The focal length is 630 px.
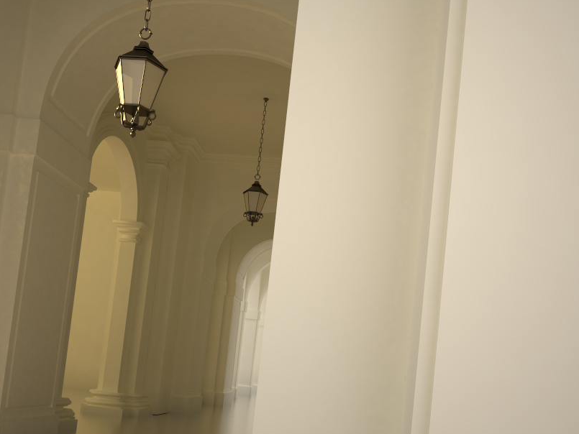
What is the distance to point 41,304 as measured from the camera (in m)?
7.83

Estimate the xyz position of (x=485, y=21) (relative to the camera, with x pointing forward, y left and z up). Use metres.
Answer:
(2.16, -0.62, 0.61)

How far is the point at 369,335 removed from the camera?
7.65 feet

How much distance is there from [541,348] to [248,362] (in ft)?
90.0

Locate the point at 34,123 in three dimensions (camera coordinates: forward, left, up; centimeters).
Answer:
(769, 303, 108)

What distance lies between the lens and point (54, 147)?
8043 millimetres

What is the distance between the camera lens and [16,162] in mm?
7629

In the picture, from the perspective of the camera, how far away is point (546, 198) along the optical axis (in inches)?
78.7

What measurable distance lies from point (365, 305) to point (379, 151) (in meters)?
0.60

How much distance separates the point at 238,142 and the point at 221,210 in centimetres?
181

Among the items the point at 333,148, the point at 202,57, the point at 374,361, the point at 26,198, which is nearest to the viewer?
the point at 374,361

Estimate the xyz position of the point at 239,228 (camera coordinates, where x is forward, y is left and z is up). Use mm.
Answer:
(20700, 1616, -374)

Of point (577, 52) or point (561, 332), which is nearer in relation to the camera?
point (561, 332)

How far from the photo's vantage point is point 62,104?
8.26 metres

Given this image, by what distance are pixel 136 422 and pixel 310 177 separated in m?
10.8

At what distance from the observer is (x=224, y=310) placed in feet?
65.8

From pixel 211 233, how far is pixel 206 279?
1.22 metres

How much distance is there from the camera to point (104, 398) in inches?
515

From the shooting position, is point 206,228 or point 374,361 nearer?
point 374,361

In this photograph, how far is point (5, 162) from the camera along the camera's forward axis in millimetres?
7551

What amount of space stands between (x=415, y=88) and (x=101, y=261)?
772 inches

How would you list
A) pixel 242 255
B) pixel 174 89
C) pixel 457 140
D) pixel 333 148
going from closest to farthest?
pixel 457 140
pixel 333 148
pixel 174 89
pixel 242 255

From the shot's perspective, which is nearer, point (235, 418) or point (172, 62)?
point (172, 62)
